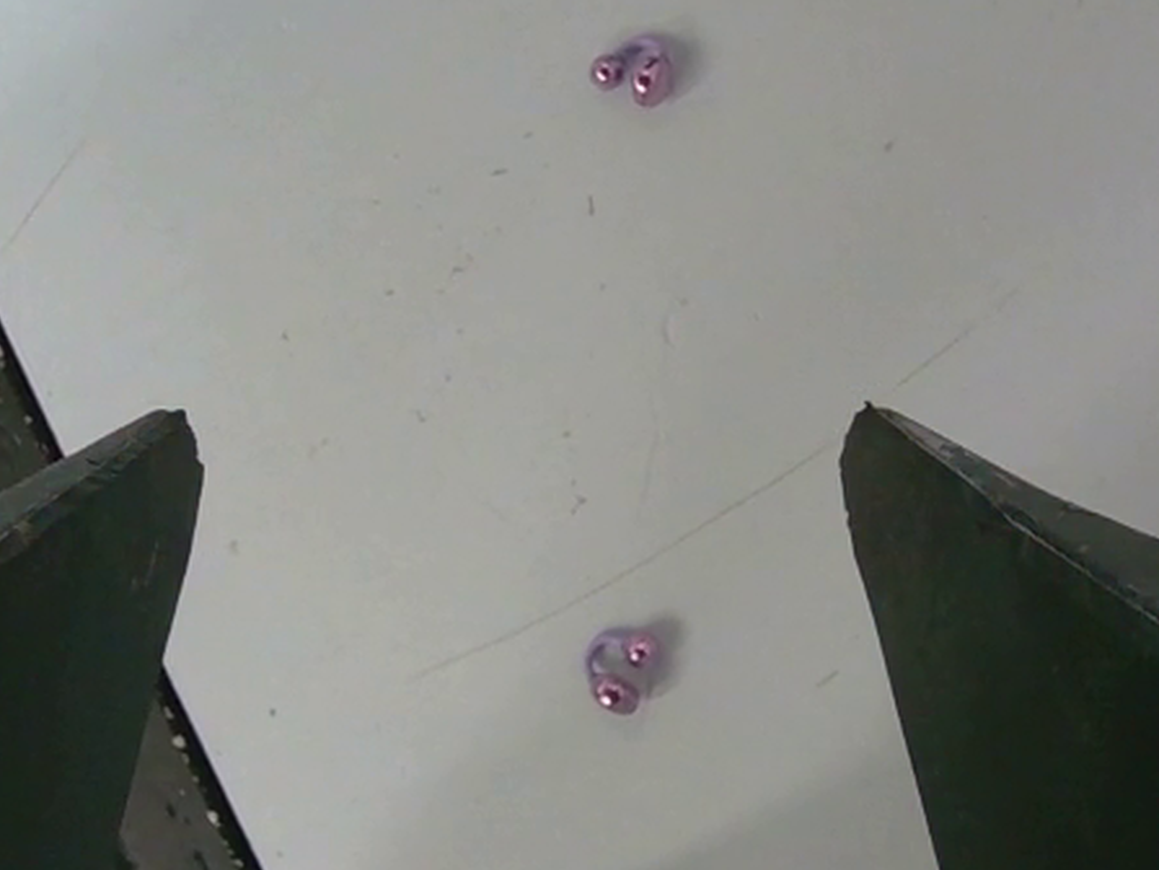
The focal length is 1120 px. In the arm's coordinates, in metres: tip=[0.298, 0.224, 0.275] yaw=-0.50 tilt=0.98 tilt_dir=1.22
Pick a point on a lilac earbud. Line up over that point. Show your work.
Lilac earbud: at (624, 648)
Where the gripper would land: (680, 404)
Error right in the image ≈ -0.021 m
Error up in the image ≈ -0.088 m
Image right, in the arm's axes = (cos(yaw), sin(yaw)) = (cos(-0.50), sin(-0.50)) = (0.878, -0.479)
Image up, in the arm's axes = (-sin(yaw), cos(yaw)) = (0.479, 0.878)
Move = error right × image right + error up × image up = -0.021 × (0.878, -0.479) + (-0.088) × (0.479, 0.878) = (-0.061, -0.067) m
Goal = tip + move = (0.298, 0.224) + (-0.061, -0.067) = (0.237, 0.157) m
Distance to move = √((-0.061)² + (-0.067)²) = 0.091 m
Lined up before the move (within 0.02 m)? 0.091 ≥ 0.02, so no
